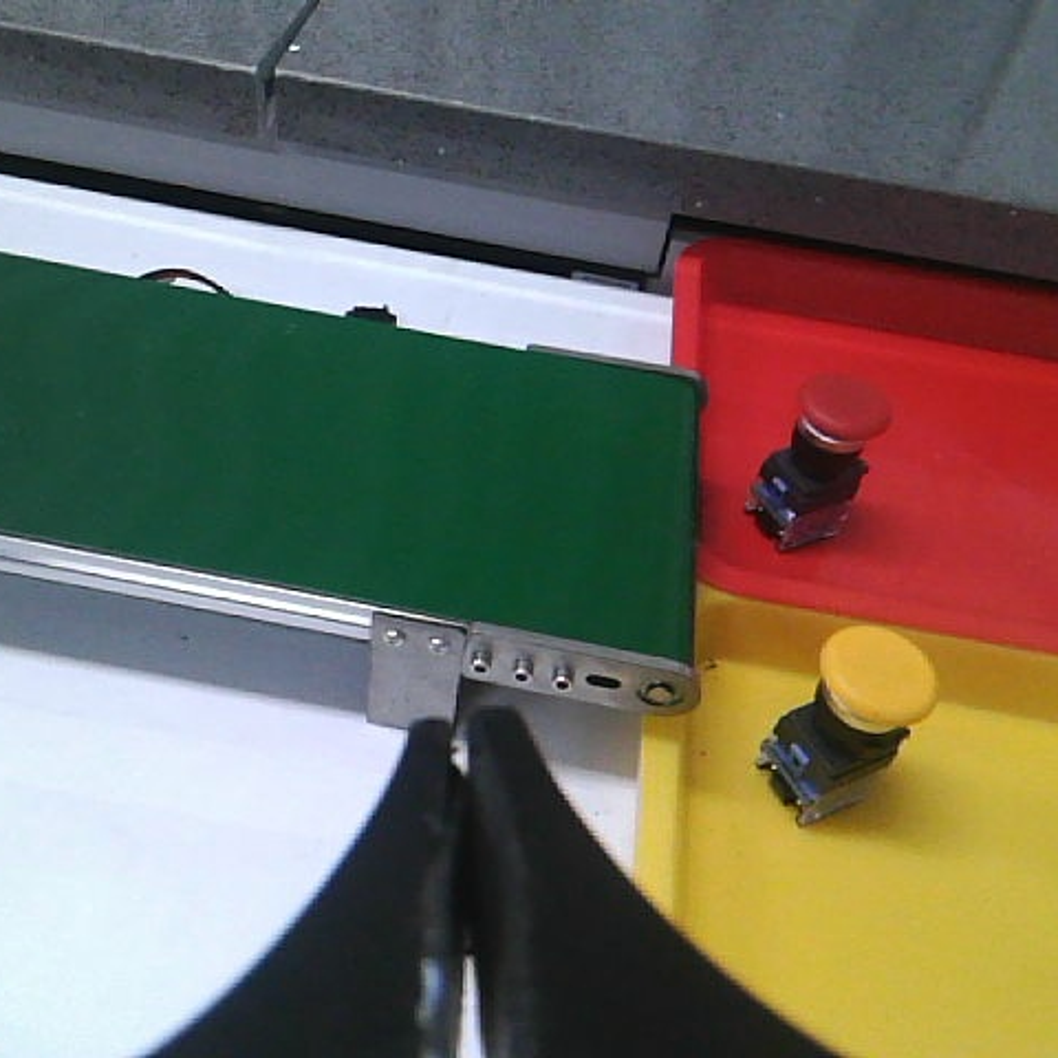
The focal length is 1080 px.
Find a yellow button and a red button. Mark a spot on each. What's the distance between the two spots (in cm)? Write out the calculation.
Yellow button: pixel (882, 684), depth: about 35.4 cm
Red button: pixel (843, 406), depth: about 44.6 cm
Difference in the image plane: about 10.0 cm
Depth difference = 44.6 - 35.4 = 9.2 cm
Total distance = sqrt(difference in the image plane^2 + depth difference^2) = sqrt(10.0^2 + 9.2^2) = 13.6 cm
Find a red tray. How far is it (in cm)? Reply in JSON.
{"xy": [1008, 523], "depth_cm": 51.5}
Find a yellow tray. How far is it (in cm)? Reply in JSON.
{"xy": [975, 913], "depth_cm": 38.4}
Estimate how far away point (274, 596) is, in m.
0.37
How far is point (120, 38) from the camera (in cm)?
56.8
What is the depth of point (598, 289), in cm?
61.7
